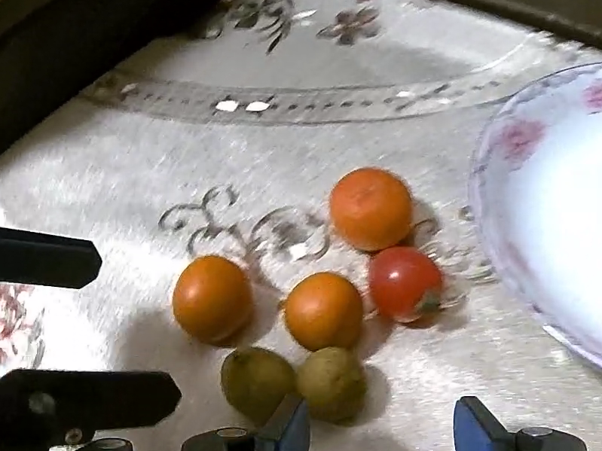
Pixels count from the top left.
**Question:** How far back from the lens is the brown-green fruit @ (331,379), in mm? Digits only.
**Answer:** 186

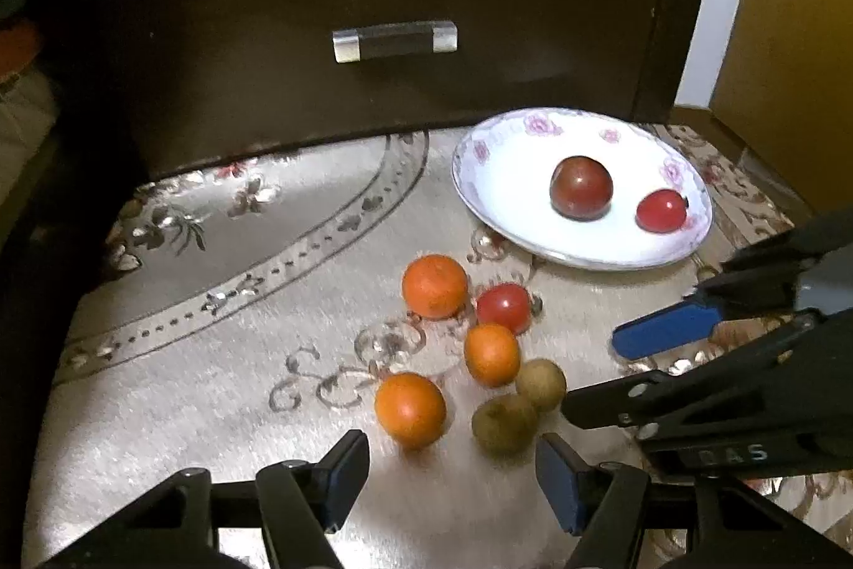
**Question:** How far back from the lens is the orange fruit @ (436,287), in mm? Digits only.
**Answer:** 240

